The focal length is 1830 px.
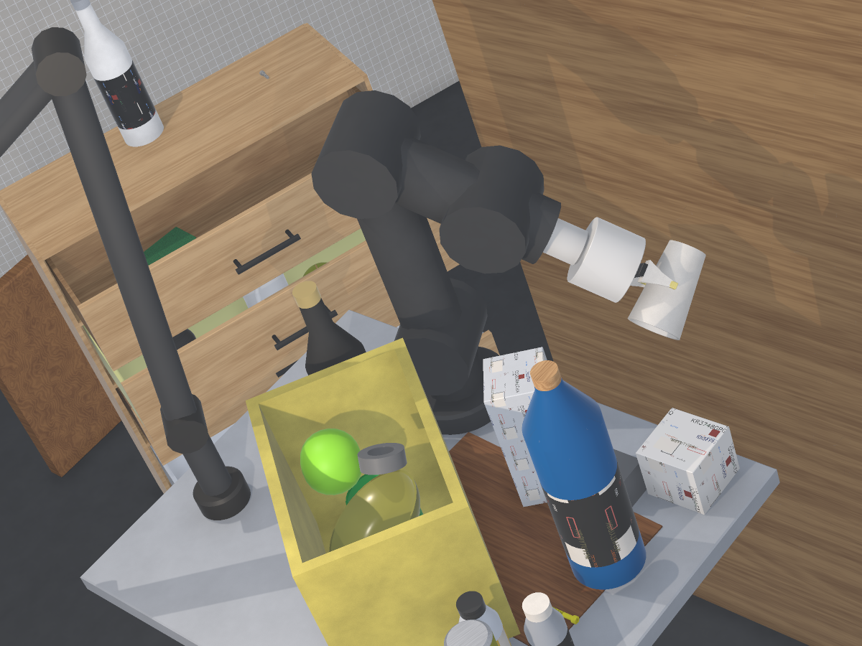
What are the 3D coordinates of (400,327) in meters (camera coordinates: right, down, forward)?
(-0.038, 0.006, 2.290)

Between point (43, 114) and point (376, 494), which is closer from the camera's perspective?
point (376, 494)

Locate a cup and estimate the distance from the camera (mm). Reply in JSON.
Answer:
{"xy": [666, 301], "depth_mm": 2128}

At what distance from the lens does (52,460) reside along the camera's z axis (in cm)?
393.6

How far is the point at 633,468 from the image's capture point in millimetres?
2144

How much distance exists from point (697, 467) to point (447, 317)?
37.1 cm

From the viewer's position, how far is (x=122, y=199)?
2.05 meters

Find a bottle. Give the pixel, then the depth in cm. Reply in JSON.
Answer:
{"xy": [582, 481], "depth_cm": 196.6}

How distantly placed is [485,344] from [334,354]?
1270 millimetres

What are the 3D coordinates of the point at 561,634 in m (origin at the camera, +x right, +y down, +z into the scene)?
(0.139, 0.332, 1.951)

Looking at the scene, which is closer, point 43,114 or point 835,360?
point 835,360

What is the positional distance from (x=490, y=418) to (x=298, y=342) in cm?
117.6

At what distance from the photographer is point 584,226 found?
106.06 inches

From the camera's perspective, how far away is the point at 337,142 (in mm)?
2068

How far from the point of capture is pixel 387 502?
2.10 m

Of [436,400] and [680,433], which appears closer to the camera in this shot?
[680,433]

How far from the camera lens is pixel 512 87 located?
8.458 ft

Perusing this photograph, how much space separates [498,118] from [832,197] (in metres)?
0.56

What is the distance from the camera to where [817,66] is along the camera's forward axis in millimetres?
2153
